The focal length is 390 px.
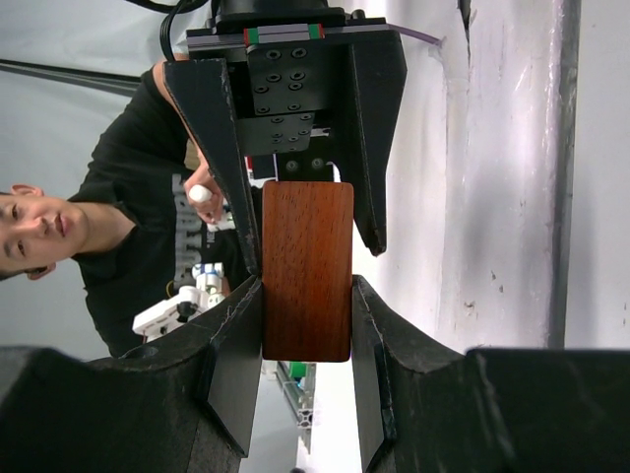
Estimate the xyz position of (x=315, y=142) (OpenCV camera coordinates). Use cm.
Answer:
(-0.4, -5.2, 21.9)

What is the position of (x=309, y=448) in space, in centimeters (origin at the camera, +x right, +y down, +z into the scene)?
(-2.5, 39.9, 71.7)

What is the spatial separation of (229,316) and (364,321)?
0.112 feet

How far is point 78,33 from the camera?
230.8cm

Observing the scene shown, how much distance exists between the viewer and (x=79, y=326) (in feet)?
7.09

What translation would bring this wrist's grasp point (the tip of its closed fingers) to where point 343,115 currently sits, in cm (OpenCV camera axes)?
(1.4, -7.1, 2.3)

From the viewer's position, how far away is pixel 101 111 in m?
2.32

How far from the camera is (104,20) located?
234.3 cm

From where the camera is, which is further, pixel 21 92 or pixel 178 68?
pixel 21 92

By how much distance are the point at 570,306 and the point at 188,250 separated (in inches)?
37.24

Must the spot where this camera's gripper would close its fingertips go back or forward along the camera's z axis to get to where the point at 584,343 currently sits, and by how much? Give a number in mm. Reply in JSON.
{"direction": "forward", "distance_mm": 61}

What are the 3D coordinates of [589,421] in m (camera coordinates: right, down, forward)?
(0.021, 0.015, 0.030)

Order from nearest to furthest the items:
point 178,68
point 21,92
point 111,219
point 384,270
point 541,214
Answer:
point 178,68 < point 541,214 < point 384,270 < point 111,219 < point 21,92

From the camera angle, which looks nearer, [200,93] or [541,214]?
[200,93]

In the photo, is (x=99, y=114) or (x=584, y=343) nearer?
(x=584, y=343)

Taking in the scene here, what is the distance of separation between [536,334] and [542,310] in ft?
0.05

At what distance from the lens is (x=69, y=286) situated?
7.074ft

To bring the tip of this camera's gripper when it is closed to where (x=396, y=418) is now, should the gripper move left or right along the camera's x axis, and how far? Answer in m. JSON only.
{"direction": "right", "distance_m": 0.016}

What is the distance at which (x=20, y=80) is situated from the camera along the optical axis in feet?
7.36

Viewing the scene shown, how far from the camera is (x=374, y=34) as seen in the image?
0.492ft

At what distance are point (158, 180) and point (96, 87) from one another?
70.96 inches

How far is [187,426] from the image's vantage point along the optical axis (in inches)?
2.50

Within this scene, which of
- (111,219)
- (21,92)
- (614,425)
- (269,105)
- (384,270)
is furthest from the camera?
(21,92)

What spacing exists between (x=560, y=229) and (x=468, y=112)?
0.451 ft

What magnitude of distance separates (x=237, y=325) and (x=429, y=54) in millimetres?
405

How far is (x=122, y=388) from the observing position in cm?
4.6

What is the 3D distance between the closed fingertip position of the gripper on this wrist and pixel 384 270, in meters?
0.34
